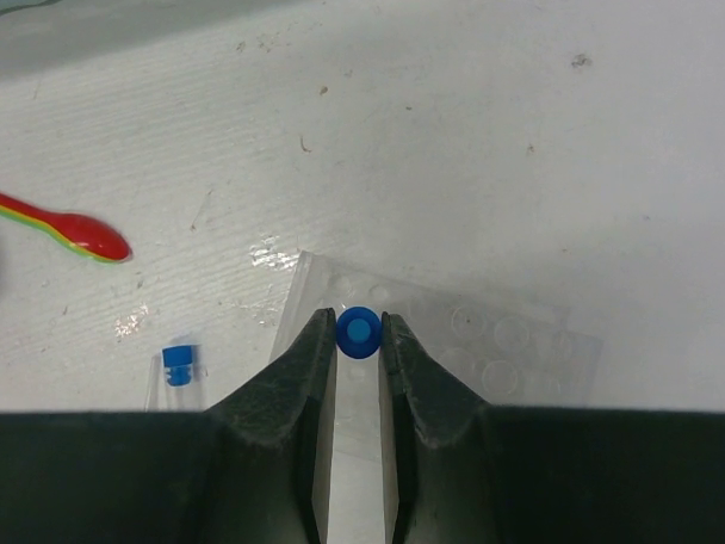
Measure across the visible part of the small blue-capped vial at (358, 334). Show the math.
Actual span ≈ 1.3 cm
Edges: (358, 307), (358, 358)
Span in the image = 358 - 307 = 51 px
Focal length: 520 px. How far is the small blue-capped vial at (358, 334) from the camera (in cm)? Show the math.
Depth = focal length · actual span / span in the image = 520 · 1.3 / 51 = 13.3 cm
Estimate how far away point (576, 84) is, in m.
0.26
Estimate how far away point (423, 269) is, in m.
0.25
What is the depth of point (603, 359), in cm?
25.1
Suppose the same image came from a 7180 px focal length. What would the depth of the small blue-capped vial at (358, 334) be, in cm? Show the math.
Depth = focal length · actual span / span in the image = 7180 · 1.3 / 51 = 183.0 cm
